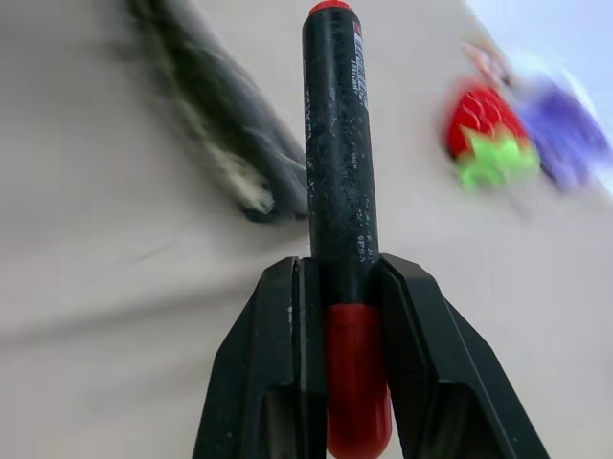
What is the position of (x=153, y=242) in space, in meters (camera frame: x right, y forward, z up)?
(-0.071, 0.181, -0.006)

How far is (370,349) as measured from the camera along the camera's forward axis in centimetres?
8.0

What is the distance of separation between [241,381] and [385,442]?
0.125ft

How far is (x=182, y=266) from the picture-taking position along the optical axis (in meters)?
0.180

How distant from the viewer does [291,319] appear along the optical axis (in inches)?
2.63

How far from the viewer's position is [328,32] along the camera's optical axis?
0.105 m

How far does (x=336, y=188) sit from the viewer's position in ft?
0.305

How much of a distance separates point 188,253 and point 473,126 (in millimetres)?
289

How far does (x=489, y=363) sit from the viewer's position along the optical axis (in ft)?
0.205

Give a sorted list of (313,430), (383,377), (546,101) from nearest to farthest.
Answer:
(313,430)
(383,377)
(546,101)

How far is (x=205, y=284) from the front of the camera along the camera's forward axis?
18.0 centimetres

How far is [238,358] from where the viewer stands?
64 millimetres

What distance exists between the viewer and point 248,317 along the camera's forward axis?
71 millimetres

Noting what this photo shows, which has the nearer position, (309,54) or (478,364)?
(478,364)

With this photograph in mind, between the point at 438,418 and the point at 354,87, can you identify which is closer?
the point at 438,418

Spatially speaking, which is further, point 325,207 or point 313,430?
point 325,207

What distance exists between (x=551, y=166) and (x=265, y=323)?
0.459m

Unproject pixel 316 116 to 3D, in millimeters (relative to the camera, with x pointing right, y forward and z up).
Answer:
(4, 101, 30)

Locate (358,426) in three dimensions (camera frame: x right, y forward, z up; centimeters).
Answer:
(1.2, 7.6, -4.0)

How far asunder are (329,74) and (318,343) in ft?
0.238

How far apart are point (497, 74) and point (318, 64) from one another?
46.2 centimetres

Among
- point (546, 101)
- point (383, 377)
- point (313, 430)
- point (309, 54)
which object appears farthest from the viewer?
point (546, 101)

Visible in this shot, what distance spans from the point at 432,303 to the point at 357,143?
4.6 centimetres
